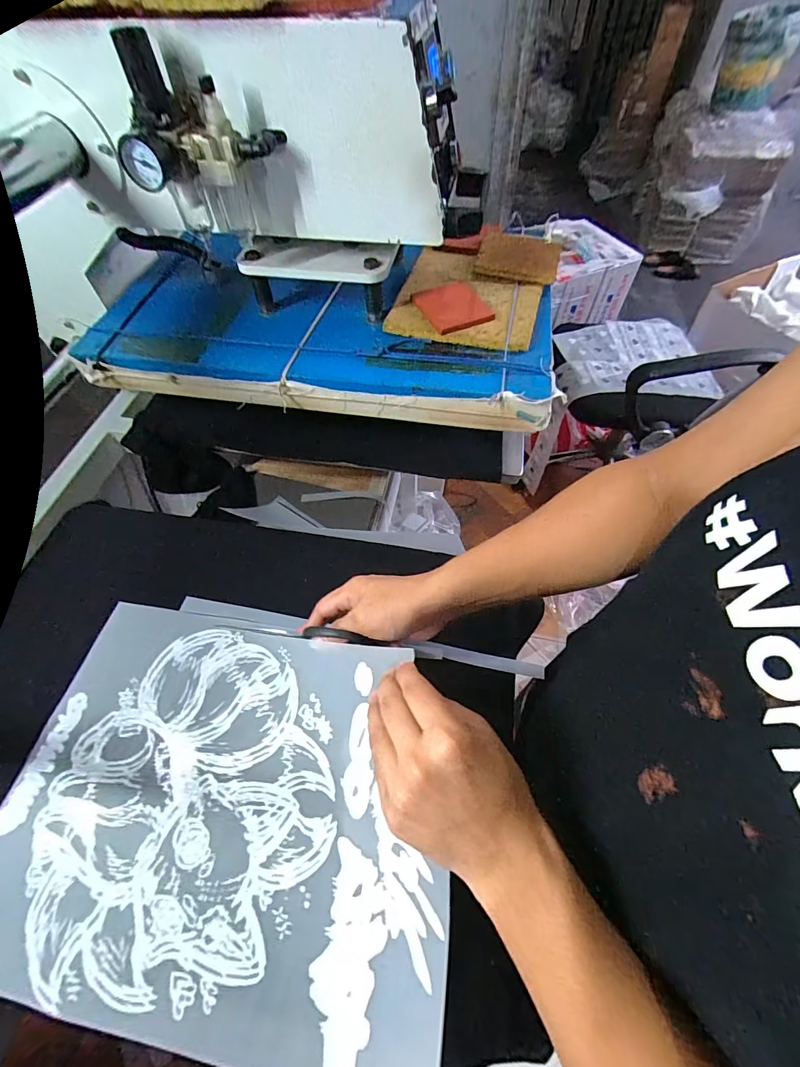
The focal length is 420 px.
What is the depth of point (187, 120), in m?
0.352
